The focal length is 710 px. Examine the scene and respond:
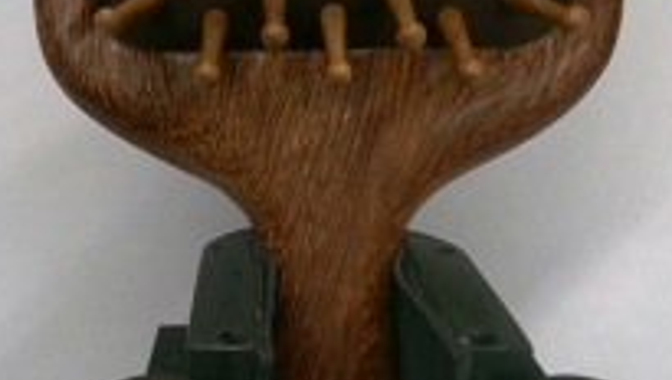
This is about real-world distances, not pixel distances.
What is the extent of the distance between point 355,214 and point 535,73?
0.095ft

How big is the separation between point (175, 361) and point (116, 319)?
7.7 cm

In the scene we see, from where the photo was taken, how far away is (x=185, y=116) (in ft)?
0.29

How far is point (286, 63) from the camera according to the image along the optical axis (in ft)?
0.30

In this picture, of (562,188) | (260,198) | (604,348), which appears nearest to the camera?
(260,198)

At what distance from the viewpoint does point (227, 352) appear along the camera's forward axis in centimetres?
7.1

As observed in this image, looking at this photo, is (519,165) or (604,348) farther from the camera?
(519,165)

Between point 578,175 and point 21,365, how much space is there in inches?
5.26

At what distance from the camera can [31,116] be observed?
0.593 feet

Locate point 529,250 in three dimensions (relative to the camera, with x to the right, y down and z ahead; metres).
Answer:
(0.042, 0.014, 0.163)

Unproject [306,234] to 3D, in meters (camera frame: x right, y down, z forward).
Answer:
(-0.004, 0.006, 0.088)

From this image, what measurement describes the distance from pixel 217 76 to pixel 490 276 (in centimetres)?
9.4

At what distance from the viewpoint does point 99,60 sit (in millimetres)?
90

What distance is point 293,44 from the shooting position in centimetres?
9.3

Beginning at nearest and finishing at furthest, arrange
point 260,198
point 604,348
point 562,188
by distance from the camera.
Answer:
point 260,198, point 604,348, point 562,188

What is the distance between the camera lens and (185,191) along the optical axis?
0.17 meters

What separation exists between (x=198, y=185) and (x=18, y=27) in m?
0.08

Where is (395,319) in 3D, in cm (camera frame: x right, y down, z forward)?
(0.7, 1.6, 8.9)

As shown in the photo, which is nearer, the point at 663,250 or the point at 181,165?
the point at 181,165

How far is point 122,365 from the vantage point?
0.15m

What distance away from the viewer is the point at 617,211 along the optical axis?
0.17 metres

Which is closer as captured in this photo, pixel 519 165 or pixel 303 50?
pixel 303 50

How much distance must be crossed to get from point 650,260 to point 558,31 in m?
0.09
